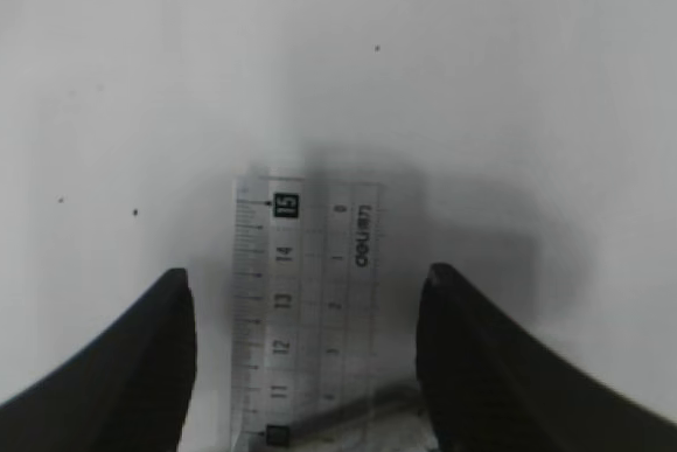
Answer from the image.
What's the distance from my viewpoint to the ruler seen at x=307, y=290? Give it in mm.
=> 125 millimetres
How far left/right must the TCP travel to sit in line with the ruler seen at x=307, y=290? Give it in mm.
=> 1 millimetre to the right
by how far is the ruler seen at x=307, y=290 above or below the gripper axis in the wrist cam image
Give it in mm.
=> 3 millimetres down
